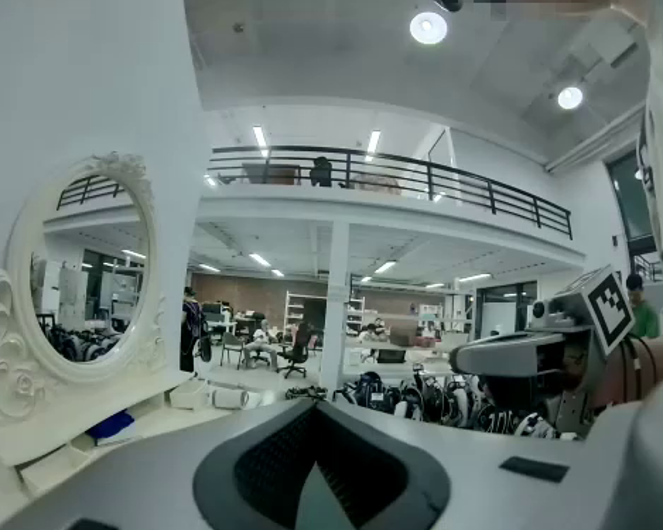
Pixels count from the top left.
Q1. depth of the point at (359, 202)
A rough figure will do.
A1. It's roughly 3.00 metres from the lens.

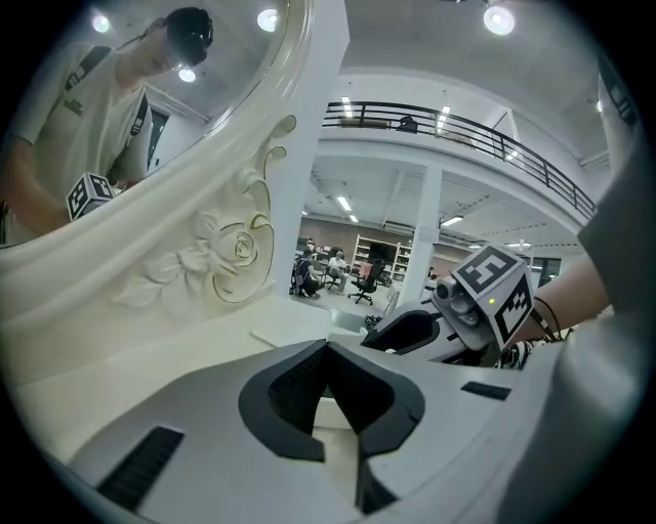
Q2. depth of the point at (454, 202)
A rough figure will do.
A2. It's roughly 2.84 metres from the lens.

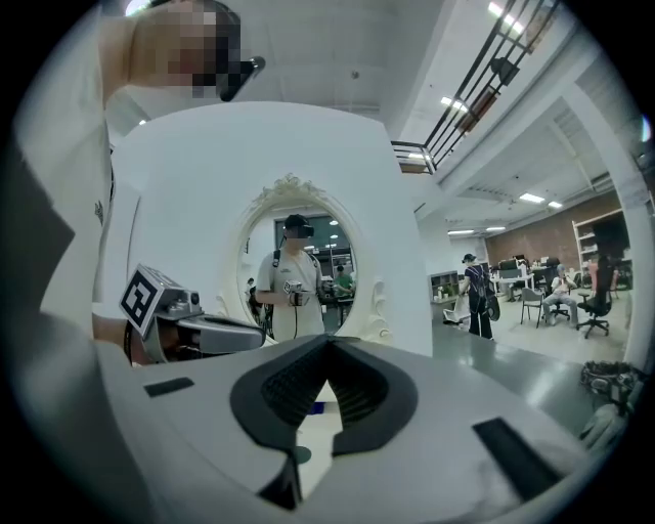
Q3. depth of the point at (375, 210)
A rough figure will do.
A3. It's roughly 0.58 metres from the lens.

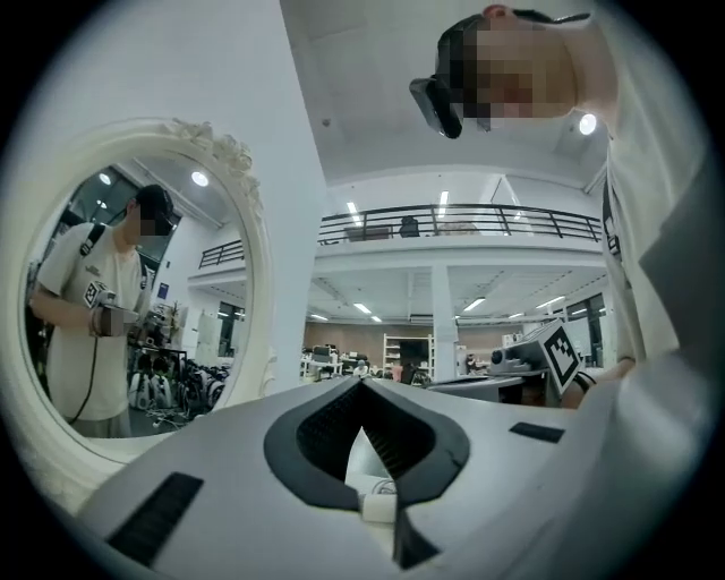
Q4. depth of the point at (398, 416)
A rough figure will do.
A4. It's roughly 0.07 metres from the lens.

